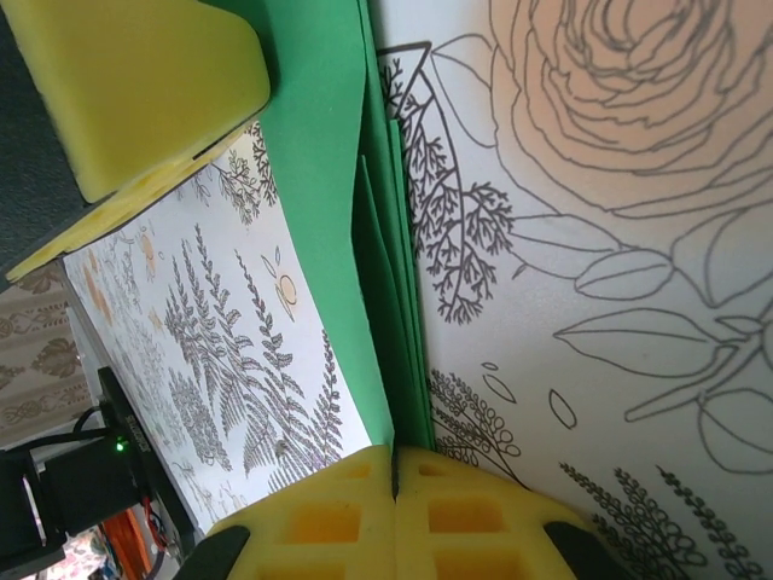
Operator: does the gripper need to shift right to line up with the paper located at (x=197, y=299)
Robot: No
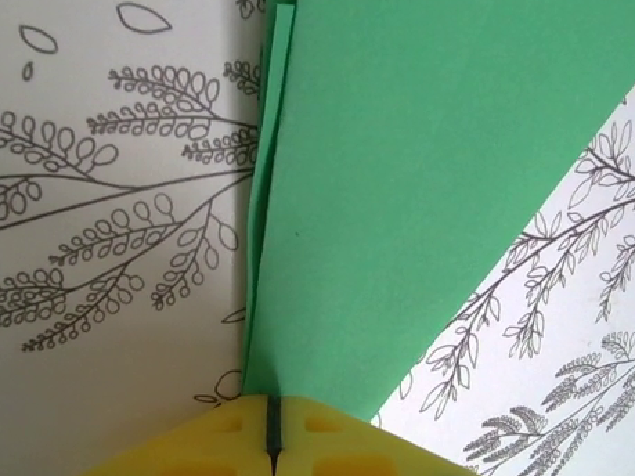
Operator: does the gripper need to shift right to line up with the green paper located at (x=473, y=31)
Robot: Yes
